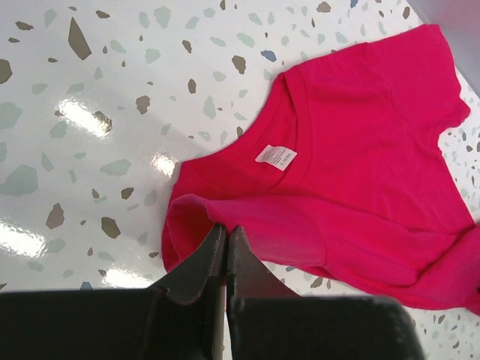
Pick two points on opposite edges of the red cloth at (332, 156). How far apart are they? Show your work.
Physical size ≈ 27.8 cm
Opposite edges: (321, 275), (343, 50)
Apparent size = √((343 − 321)² + (275 − 50)²) = 226 px
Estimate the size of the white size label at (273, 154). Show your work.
Physical size ≈ 3.3 cm
Opposite edges: (263, 151), (291, 161)
Apparent size = √((291 − 263)² + (161 − 151)²) = 30 px
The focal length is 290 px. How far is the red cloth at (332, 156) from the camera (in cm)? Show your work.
Depth = focal length × physical size ÷ apparent size = 290 × 27.8 ÷ 226 = 35.7 cm
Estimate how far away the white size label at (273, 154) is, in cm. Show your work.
Depth = focal length × physical size ÷ apparent size = 290 × 3.3 ÷ 30 = 31.9 cm
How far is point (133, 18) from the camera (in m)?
0.256
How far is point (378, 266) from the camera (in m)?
0.369
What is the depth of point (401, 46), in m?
0.407
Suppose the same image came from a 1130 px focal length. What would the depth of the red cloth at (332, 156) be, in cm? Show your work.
Depth = focal length × physical size ÷ apparent size = 1130 × 27.8 ÷ 226 = 139.0 cm
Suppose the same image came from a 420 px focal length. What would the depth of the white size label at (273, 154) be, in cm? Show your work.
Depth = focal length × physical size ÷ apparent size = 420 × 3.3 ÷ 30 = 46.2 cm
